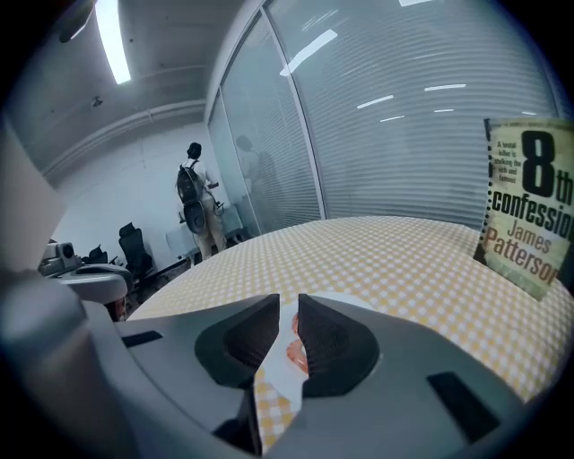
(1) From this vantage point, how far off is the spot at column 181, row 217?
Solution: Approximately 82.6 inches
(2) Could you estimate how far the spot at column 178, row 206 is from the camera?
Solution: Approximately 80.7 inches
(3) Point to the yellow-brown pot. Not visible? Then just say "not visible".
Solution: not visible
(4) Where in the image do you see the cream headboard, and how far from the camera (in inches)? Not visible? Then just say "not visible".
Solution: not visible
